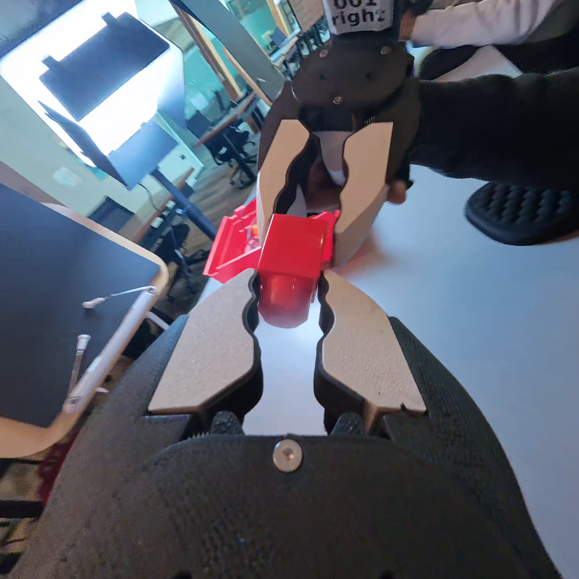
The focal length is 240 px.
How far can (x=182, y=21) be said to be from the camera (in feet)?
12.928

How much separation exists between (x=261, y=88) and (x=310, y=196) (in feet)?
3.036

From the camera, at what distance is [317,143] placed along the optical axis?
0.610 ft

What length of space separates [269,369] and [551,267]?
0.376 meters

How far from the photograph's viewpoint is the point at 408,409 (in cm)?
6.3

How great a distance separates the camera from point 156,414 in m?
0.061

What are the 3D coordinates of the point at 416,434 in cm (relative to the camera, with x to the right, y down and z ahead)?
(3.0, 3.4, 5.7)

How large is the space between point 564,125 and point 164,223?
6.847 feet

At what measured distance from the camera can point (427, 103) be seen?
0.216m

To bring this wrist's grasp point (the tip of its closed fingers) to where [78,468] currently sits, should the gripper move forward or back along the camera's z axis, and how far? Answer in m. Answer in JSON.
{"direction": "back", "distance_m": 0.093}

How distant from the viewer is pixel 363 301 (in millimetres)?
102

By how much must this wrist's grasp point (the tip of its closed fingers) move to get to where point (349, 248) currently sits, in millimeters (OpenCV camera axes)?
(36, -15, 0)

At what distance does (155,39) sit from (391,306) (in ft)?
1.678

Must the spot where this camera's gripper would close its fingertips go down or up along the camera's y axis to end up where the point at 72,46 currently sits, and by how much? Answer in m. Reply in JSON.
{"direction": "up", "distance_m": 0.316}

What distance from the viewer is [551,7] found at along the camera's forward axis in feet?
1.807

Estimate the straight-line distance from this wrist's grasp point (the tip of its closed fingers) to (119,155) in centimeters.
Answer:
65.2

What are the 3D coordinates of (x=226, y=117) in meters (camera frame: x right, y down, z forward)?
(-0.757, -2.084, 2.937)

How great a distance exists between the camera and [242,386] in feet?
0.225

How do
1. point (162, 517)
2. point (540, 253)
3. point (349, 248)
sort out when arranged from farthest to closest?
point (540, 253)
point (349, 248)
point (162, 517)

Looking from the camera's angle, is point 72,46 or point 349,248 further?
point 72,46

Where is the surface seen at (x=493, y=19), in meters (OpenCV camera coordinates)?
(0.497, -0.658, 0.593)

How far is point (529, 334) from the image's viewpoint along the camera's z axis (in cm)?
24.0

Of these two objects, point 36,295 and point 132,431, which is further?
point 36,295

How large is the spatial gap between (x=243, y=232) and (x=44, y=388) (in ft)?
1.564

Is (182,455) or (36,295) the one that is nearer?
(182,455)

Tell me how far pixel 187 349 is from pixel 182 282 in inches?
112.35

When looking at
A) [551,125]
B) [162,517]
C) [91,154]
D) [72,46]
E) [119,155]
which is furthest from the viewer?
[119,155]
